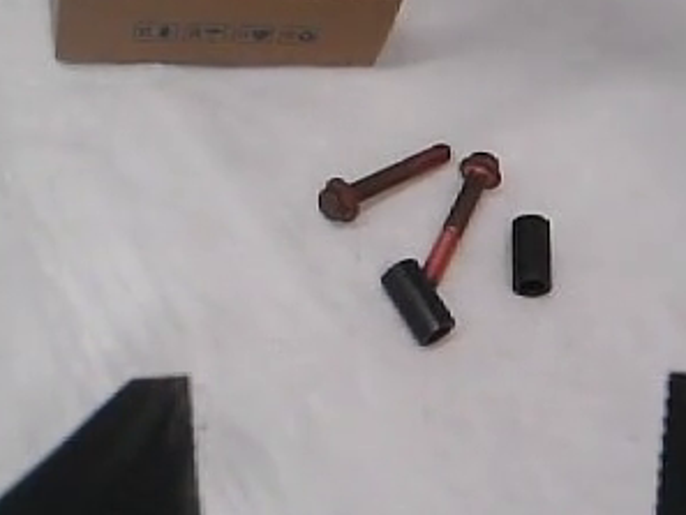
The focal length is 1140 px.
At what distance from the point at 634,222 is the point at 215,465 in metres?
0.463

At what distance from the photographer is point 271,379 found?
46.2 cm

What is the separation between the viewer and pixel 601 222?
54.0cm

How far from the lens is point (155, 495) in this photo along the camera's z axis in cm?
9.3

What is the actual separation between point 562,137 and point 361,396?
17.9cm

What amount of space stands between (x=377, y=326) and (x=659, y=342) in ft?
0.434

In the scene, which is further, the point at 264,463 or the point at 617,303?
the point at 617,303

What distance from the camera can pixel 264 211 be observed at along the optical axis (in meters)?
0.498

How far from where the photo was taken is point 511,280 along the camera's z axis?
0.512m

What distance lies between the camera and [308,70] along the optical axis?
541 mm

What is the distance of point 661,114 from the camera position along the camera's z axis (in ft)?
1.916

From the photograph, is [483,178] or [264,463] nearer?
[264,463]

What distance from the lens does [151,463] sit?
0.100m

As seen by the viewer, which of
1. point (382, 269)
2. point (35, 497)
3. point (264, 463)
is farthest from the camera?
point (382, 269)

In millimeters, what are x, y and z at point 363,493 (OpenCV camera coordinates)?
(8, 90, 449)

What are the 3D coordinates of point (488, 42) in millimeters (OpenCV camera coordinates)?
(75, -111, 579)

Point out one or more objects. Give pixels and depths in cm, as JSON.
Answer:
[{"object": "cardboard box", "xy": [218, 19], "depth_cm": 49.8}]

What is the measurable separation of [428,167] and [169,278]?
0.430 ft
